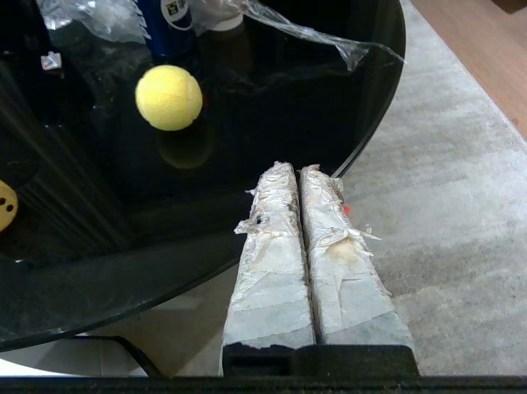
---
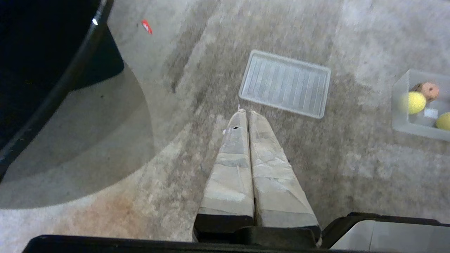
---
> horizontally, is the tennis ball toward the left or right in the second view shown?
right
